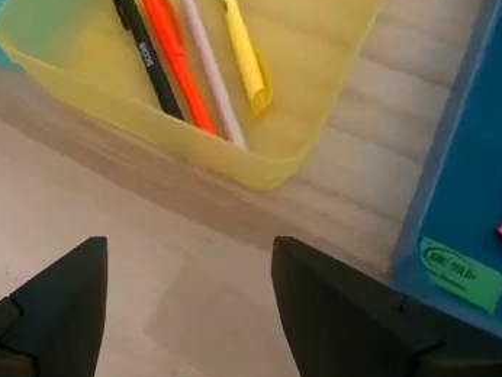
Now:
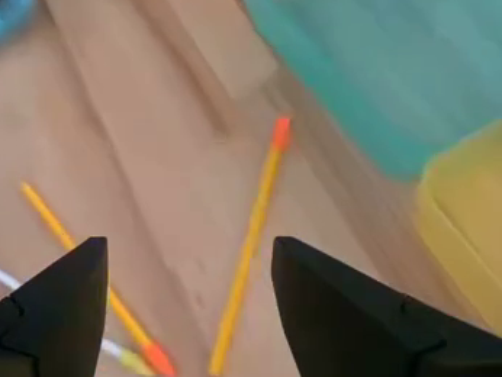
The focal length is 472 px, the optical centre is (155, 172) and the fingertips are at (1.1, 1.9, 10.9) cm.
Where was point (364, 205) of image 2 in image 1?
[10, 99]
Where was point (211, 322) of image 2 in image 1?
out of view
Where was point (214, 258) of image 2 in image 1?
out of view
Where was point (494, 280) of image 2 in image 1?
[94, 86]
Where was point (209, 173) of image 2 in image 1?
out of view
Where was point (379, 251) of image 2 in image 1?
[35, 128]
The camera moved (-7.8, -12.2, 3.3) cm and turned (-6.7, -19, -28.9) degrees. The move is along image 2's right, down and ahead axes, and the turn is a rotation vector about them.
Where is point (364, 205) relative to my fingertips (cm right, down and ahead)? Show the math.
In image 1: (10, 99)
Lens distortion: small
Corrected for the turn = (10, 99) rotated by (6.7, 19, 28.9) degrees = (229, 23)
Shift in y = 23 - 205 = -182 px
Pixels from centre = 23 - 172 = -149 px
Depth = (focal length * move down - pixels from centre * move ahead) / shift = (472 * (-12.2) - (-149) * 3.3) / (-182) = (-5758.4 - (-491.7)) / (-182) = -5266.7 / (-182) = 28.9 cm
Right of the camera = (x - centre x) * depth / focal length = (364 - 155) * 28.9 / 472 = 12.8 cm
Down from the camera = (y - centre y) * depth / focal length = (205 - 172) * 28.9 / 472 = 2.0 cm
Offset = (right, down, depth) - fingertips = (12.8, 2.0, 28.9) - (1.1, 1.9, 10.9) = (11.7, 0.1, 18.0) cm
If I closed now, would that point be between the fingertips? no
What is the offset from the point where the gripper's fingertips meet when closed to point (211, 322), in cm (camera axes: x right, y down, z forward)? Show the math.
In image 1: out of view, so can't triangulate
Estimated depth ≈ 29.1 cm
Right of the camera = (x - centre x) * depth / focal length = (211 - 155) * 29.1 / 472 = 3.5 cm
Down from the camera = (y - centre y) * depth / focal length = (322 - 172) * 29.1 / 472 = 9.2 cm
Offset = (right, down, depth) - fingertips = (3.5, 9.2, 29.1) - (1.1, 1.9, 10.9) = (2.4, 7.3, 18.2) cm
If I closed now, would that point be between the fingertips? no
